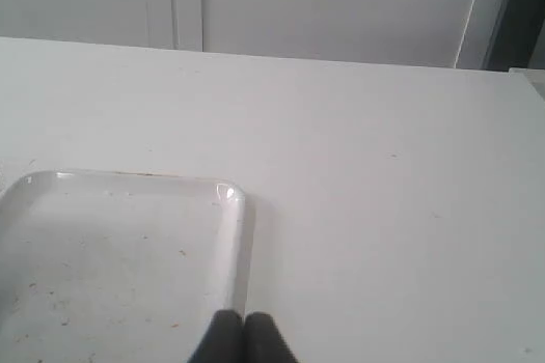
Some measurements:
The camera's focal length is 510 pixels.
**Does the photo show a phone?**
no

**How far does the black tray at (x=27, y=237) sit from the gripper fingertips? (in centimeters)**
not in the image

**Horizontal alignment with the tray at (x=121, y=277) requires moving which way, left or right?**
left

